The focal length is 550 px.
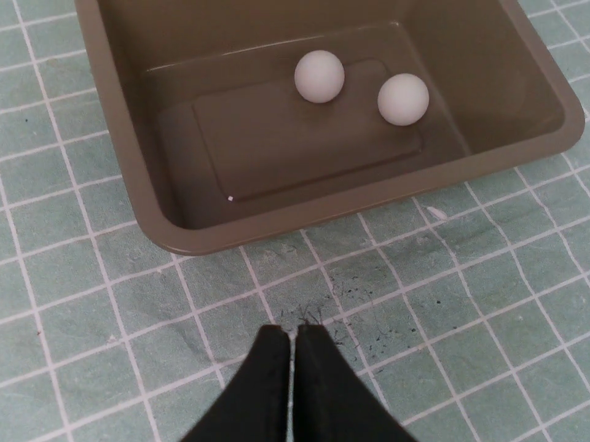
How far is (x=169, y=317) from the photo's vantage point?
1.207 ft

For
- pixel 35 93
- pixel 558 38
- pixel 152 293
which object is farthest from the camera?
pixel 558 38

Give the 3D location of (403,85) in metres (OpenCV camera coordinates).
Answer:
(0.084, -0.106, 0.436)

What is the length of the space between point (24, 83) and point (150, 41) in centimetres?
10.4

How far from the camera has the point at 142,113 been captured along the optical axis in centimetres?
39.1

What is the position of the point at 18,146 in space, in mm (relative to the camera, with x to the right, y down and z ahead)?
(-202, -55, 405)

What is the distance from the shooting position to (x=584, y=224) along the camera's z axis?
452 millimetres

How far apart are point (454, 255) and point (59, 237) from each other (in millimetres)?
285

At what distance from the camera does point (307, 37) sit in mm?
484

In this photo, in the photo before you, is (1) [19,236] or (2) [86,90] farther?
(2) [86,90]

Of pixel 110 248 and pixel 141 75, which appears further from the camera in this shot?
pixel 141 75

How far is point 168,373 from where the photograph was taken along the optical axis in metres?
0.35

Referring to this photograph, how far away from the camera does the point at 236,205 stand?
0.41m

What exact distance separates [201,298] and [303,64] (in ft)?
0.65

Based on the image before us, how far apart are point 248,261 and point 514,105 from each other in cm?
22.6

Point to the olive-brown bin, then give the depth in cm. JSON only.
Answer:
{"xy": [119, 154], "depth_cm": 31.5}

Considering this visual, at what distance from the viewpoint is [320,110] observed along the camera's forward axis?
45.6 centimetres

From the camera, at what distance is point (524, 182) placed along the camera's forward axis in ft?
1.51
